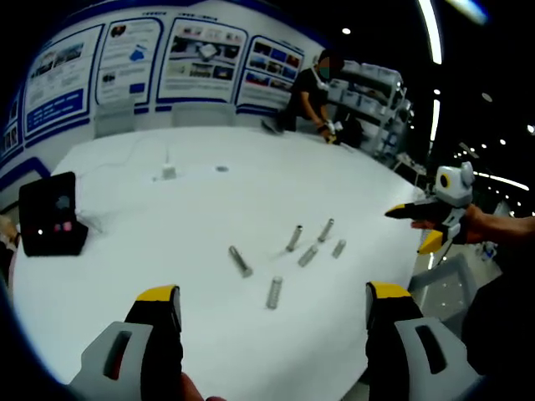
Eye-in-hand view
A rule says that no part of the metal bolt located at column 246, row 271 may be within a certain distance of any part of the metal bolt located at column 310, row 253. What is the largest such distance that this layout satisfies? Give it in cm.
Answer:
9.3 cm
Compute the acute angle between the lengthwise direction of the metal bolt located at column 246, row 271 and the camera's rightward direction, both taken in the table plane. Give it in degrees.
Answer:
52°
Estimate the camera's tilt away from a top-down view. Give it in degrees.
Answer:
57°
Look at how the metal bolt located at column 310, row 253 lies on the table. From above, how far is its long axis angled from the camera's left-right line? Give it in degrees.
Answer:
47°
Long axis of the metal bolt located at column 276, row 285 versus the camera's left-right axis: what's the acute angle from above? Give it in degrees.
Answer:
78°
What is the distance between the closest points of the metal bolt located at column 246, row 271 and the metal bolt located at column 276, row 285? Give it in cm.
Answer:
3.5 cm
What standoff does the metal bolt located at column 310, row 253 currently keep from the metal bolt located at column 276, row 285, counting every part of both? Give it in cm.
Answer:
5.3 cm
